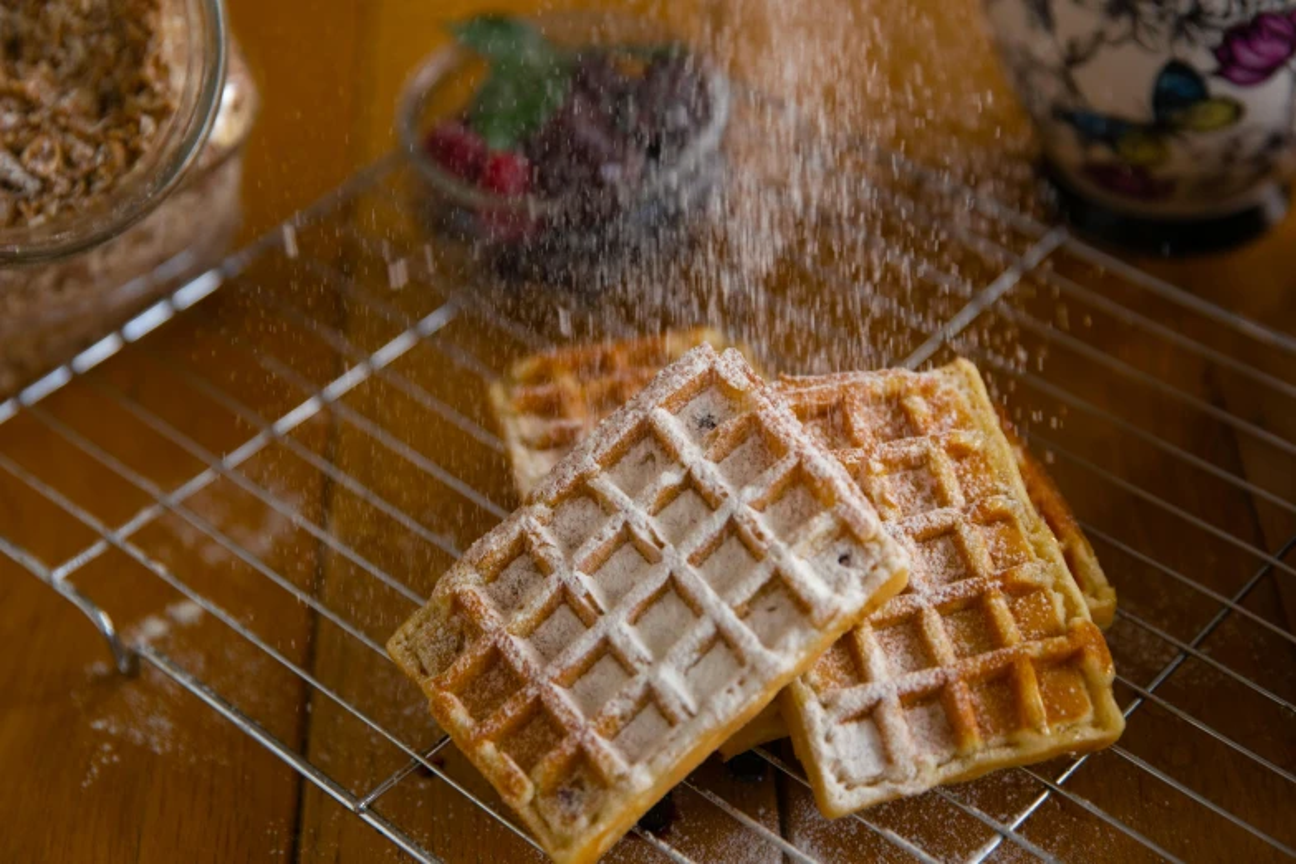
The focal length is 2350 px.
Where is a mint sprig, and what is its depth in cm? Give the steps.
Position in the image: (513, 78)
Edge pixels: (504, 17), (522, 139)
Size in the image = sqrt((522 - 504)**2 + (139 - 17)**2) = 123 px
True size ~ 4.2 cm
Depth = focal length * true size / size in the image = 2350 * 4.2 / 123 = 80.2 cm
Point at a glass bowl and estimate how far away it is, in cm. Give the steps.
Position in the image: (576, 211)
Edge pixels: (408, 154), (715, 177)
Size in the image = sqrt((715 - 408)**2 + (177 - 154)**2) = 308 px
True size ~ 10.5 cm
Depth = focal length * true size / size in the image = 2350 * 10.5 / 308 = 80.1 cm
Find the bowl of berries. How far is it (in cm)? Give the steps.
Position in the image: (565, 139)
Edge pixels: (403, 143), (720, 136)
Size in the image = sqrt((720 - 403)**2 + (143 - 136)**2) = 317 px
True size ~ 10.8 cm
Depth = focal length * true size / size in the image = 2350 * 10.8 / 317 = 80.1 cm
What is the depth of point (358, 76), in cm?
89.5
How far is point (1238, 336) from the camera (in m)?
0.784
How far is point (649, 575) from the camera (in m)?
0.639
